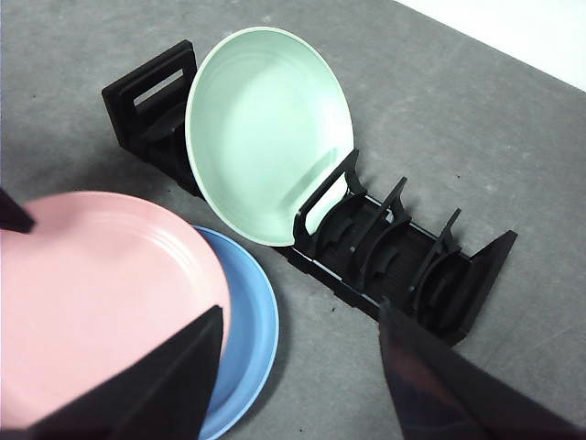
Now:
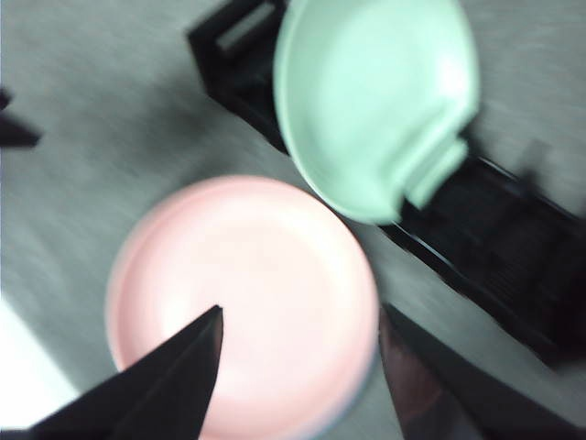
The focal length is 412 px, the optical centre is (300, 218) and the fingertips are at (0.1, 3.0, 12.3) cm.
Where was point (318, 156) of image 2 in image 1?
[226, 193]
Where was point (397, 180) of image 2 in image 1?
[295, 212]
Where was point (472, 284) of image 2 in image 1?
[356, 293]
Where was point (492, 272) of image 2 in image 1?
[372, 282]
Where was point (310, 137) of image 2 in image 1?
[219, 177]
